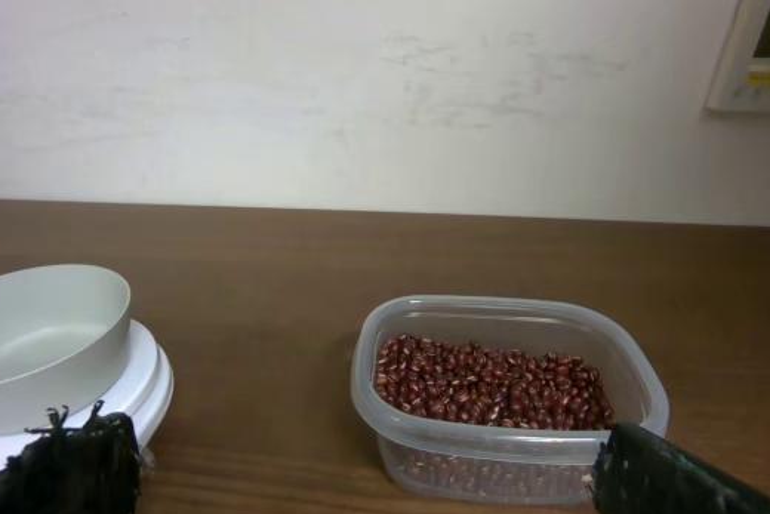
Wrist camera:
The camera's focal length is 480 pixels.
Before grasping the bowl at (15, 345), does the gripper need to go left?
yep
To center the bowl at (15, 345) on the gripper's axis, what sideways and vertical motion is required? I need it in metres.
0.241 left, then 0.109 down
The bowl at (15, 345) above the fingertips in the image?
yep
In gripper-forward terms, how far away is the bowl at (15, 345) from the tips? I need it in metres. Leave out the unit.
0.193
